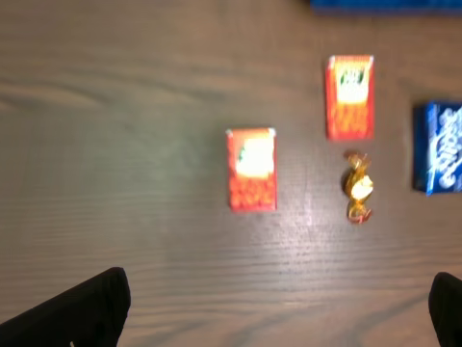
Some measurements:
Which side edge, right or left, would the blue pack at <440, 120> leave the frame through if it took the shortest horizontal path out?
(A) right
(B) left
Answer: A
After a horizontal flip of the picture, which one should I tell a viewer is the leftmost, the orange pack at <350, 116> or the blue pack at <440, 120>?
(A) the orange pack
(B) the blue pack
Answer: B
